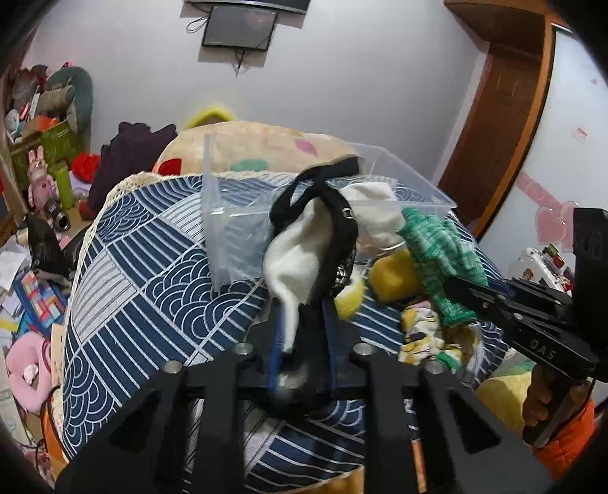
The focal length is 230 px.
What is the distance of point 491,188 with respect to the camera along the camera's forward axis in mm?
1501

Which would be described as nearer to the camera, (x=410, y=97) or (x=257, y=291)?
(x=257, y=291)

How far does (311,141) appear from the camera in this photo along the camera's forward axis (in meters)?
0.794

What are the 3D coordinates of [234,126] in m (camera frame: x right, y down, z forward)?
(-0.237, -0.403, 0.690)

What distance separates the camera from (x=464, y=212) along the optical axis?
1.805 metres

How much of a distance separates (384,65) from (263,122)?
990 millimetres

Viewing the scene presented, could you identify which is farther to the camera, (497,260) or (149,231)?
(497,260)

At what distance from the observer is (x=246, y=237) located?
0.150 m

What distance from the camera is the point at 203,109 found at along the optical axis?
1.181 metres

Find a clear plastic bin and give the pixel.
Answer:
(235, 213)

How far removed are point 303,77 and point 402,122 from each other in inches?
36.08

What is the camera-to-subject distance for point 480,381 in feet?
0.447

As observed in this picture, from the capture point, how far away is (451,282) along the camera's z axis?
145 mm

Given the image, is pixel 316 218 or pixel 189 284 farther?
pixel 189 284

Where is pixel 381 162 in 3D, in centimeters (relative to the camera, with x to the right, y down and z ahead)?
(11.6, -12.7, 32.5)

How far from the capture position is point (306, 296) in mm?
115

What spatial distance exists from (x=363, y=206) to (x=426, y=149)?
221.4 cm

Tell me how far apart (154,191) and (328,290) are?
10.45 inches

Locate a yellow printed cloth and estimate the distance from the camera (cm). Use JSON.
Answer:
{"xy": [421, 334], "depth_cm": 14.8}
